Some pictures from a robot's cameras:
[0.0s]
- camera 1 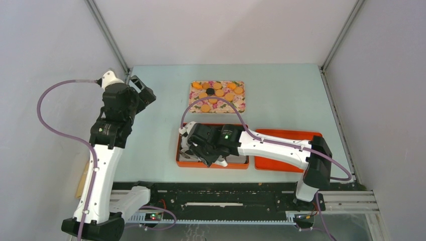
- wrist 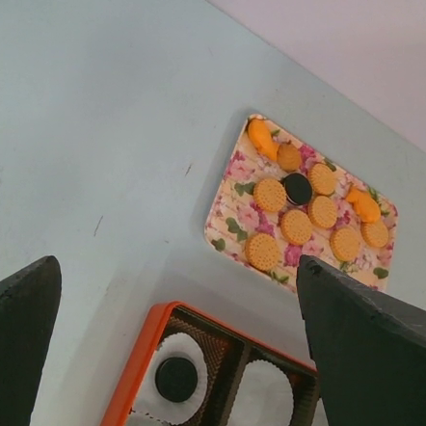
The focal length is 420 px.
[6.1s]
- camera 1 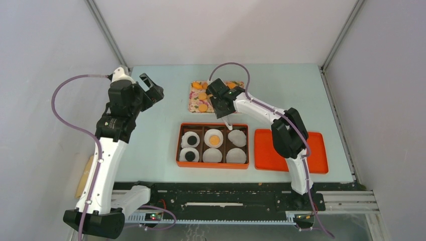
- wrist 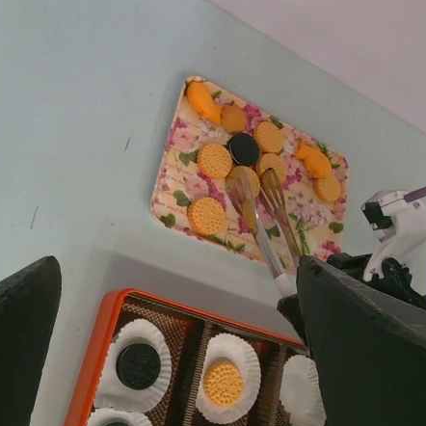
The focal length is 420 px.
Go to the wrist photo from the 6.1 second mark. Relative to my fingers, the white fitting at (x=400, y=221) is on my right.
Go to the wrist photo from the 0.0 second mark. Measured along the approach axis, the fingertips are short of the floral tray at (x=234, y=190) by 0.29 metres.
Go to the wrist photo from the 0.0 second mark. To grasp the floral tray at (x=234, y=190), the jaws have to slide right.
